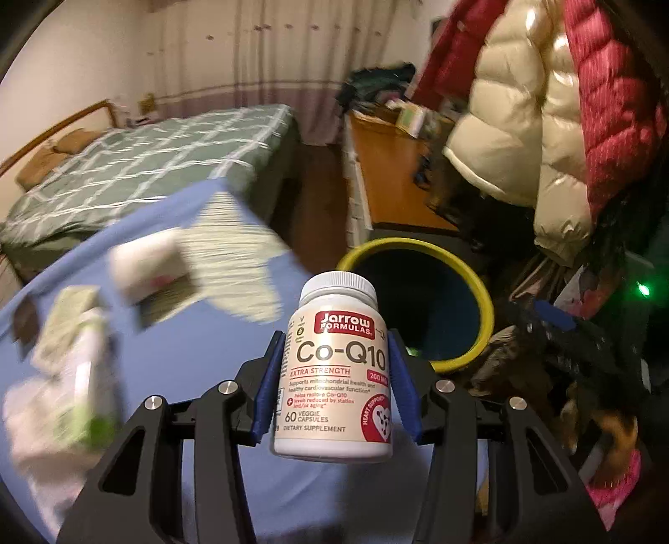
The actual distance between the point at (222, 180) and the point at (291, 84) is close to 2.61 metres.
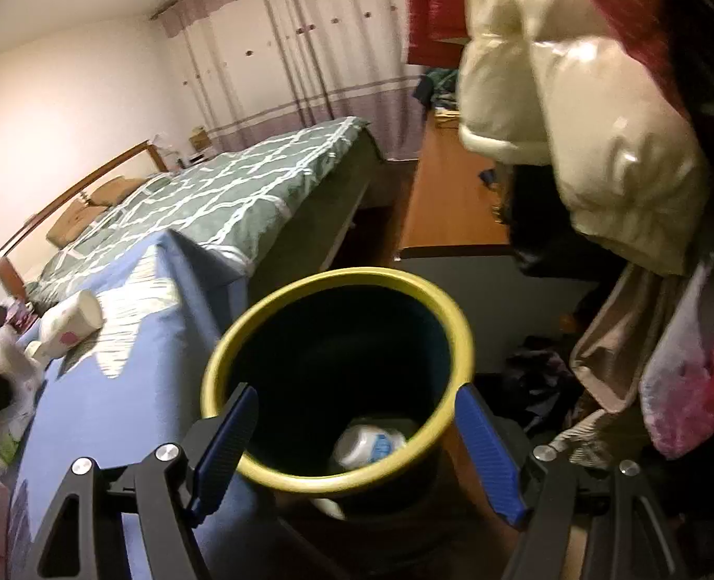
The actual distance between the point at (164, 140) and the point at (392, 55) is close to 2.33 metres.
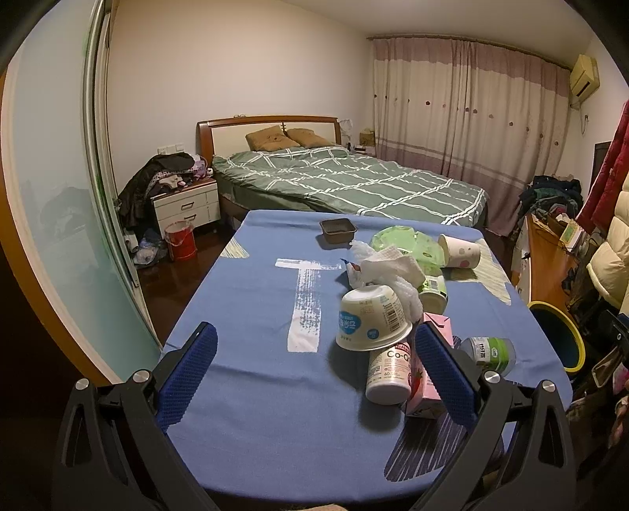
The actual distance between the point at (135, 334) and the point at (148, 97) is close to 2.01 metres.
